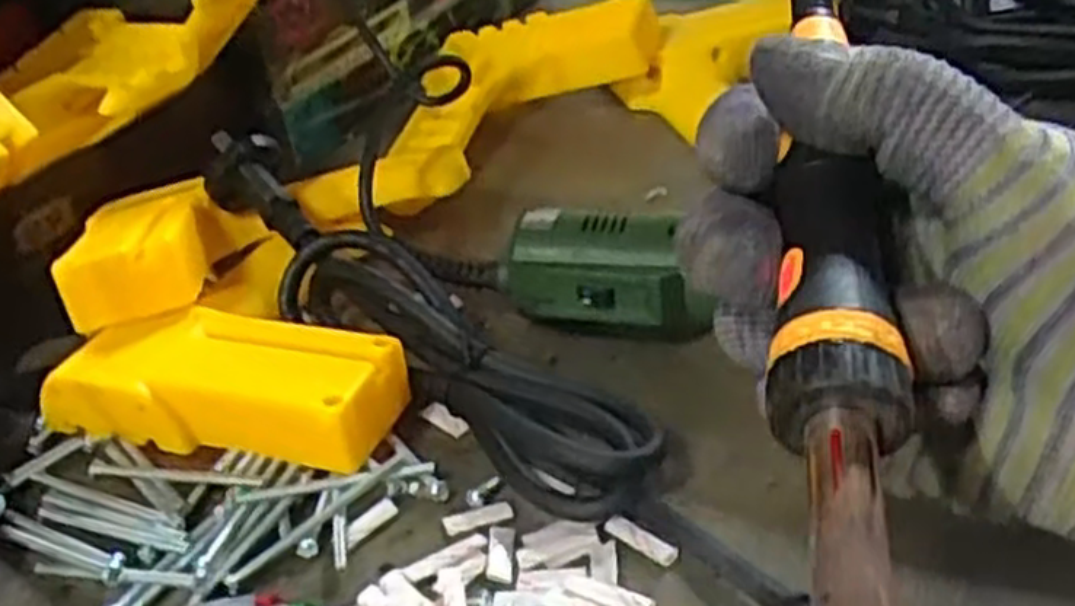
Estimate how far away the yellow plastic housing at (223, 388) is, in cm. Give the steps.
Edge pixels: (63, 362), (399, 416)
True size ≈ 11.2 cm
Size in pixels = √((399 - 63)² + (416 - 362)²) = 340 px
Focal length ≈ 1090 px
Distance from the camera = focal length × true size / size in pixels = 1090 × 11.2 / 340 = 35.9 cm
